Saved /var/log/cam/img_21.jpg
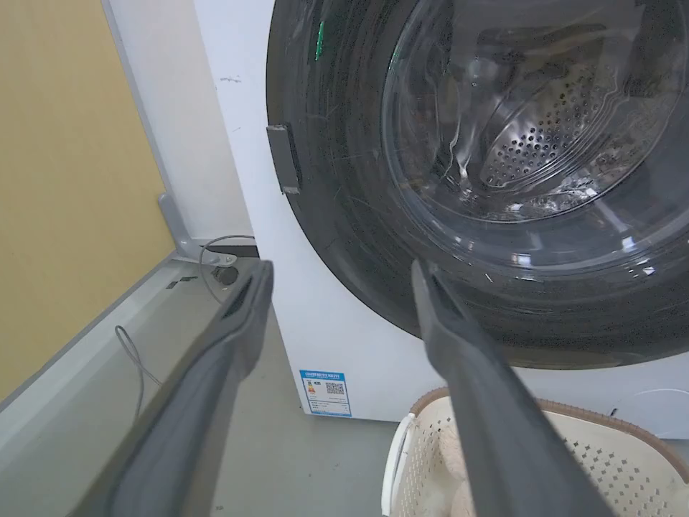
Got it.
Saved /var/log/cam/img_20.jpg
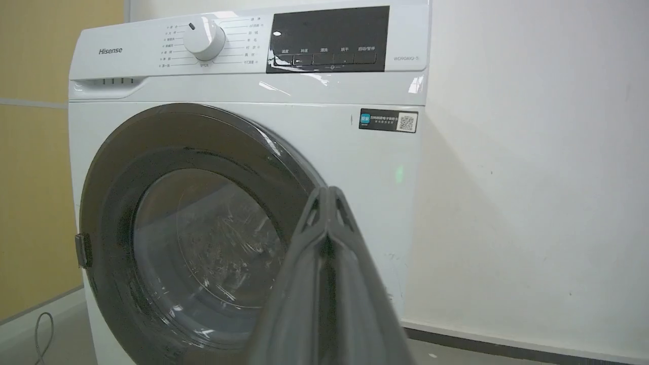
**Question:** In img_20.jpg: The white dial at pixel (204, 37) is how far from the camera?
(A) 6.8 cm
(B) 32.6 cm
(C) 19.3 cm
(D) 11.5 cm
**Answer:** (B)

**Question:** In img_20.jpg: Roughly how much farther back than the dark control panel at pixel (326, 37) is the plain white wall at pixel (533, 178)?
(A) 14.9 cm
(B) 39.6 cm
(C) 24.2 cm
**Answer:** (B)

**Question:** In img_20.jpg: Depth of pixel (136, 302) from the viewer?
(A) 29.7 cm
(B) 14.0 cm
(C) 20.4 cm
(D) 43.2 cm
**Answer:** (D)

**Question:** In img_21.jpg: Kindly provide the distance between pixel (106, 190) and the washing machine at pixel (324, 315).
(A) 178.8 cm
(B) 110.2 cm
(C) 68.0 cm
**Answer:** (C)

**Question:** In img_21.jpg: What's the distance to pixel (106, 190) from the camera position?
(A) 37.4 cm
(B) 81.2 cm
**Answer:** (B)

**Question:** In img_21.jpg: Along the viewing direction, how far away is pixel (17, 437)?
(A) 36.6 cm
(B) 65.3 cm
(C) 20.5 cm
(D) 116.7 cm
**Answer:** (B)

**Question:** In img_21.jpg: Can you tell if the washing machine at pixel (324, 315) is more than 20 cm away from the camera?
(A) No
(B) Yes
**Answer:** (B)

